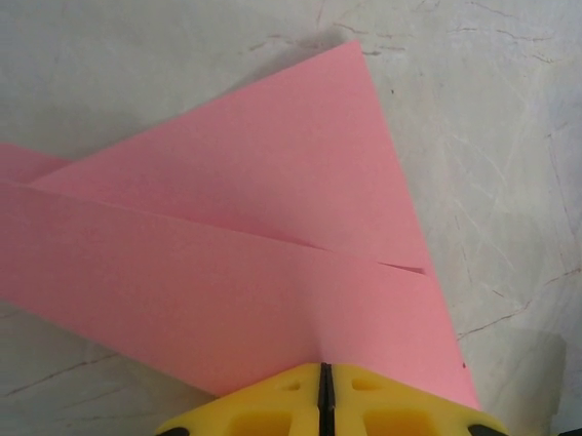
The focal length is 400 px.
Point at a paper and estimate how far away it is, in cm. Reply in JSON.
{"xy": [218, 246], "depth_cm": 7.7}
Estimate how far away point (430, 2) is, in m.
0.099
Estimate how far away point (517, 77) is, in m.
0.121
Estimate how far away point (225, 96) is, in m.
0.074
